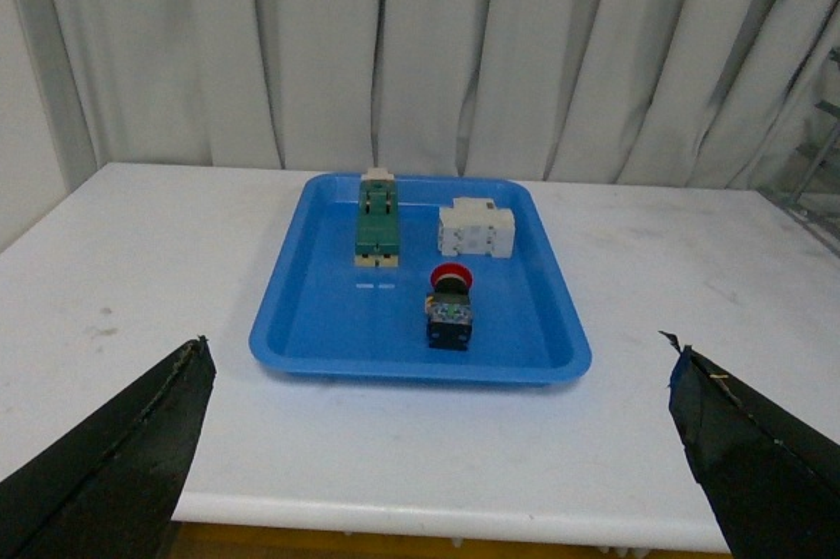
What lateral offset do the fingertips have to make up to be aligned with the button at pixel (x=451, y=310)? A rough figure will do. right: 0.05m
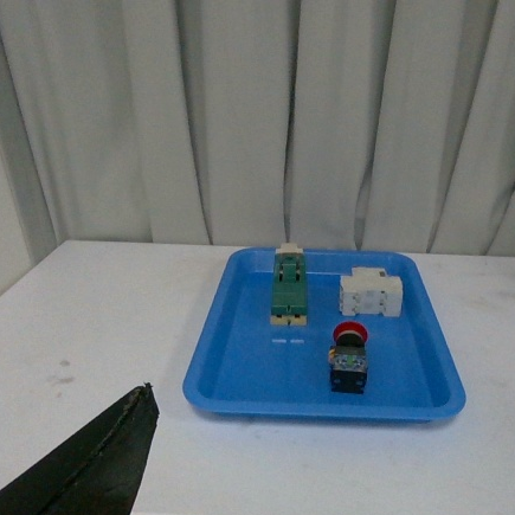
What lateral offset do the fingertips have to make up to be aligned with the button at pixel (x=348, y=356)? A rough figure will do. right: 0.04m
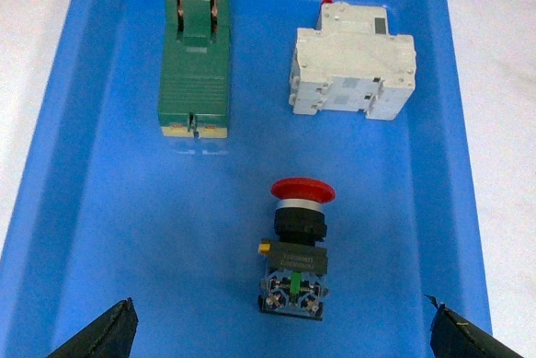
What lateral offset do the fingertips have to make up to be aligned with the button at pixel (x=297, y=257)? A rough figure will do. right: 0.02m
